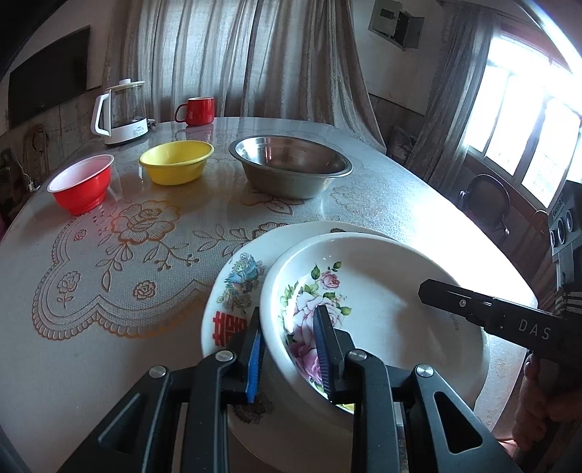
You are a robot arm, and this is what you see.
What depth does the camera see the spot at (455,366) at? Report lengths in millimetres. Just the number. 111
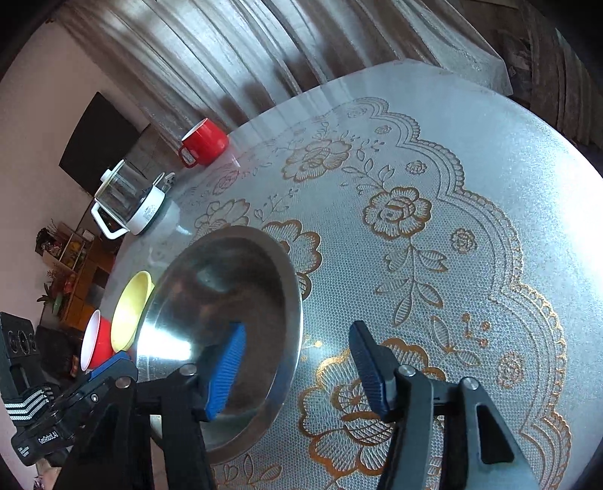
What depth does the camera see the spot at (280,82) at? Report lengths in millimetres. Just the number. 1177
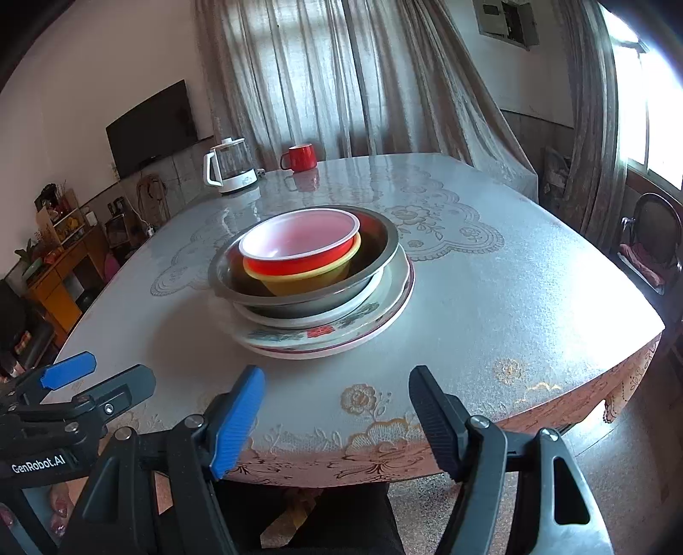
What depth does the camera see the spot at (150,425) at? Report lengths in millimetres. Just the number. 175
